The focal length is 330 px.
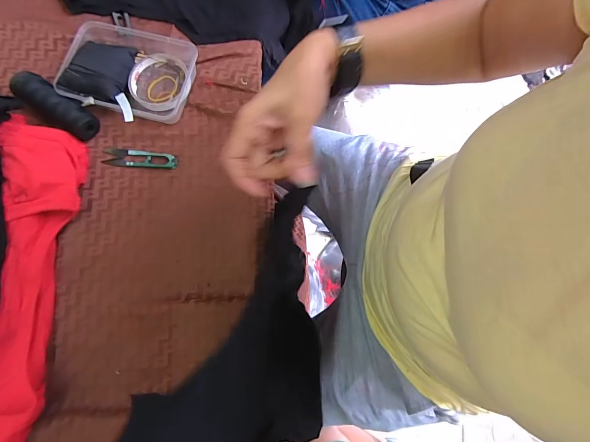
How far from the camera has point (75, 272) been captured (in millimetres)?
425

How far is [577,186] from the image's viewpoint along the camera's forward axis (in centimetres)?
19.9

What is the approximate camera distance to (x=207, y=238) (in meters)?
0.44

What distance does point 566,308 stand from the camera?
203 millimetres

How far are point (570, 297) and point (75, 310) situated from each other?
1.627 feet

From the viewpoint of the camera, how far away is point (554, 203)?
0.21m

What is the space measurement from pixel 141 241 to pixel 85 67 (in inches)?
9.59

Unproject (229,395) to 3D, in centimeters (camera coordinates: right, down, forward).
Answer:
(-7.0, 18.7, 35.7)

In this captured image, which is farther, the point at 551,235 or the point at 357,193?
the point at 357,193

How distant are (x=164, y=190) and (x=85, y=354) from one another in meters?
0.23

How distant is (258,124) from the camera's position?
29.3cm

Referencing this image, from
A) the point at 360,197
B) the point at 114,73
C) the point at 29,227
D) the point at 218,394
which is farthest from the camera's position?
the point at 360,197

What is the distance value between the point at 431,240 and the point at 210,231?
27.1 centimetres

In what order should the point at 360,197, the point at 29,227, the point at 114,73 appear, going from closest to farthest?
the point at 29,227 < the point at 114,73 < the point at 360,197

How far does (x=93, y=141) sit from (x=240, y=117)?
0.29 m

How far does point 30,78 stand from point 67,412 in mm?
425

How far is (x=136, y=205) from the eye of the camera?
1.471 ft

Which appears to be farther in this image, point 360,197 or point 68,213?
point 360,197

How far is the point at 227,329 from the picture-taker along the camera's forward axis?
0.40 metres

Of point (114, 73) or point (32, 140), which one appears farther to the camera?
point (114, 73)

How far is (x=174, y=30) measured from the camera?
0.51 meters

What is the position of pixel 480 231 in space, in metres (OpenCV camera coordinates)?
(0.148, 0.008, 0.266)

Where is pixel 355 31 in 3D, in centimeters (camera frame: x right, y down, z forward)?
(5.6, -17.4, 30.5)
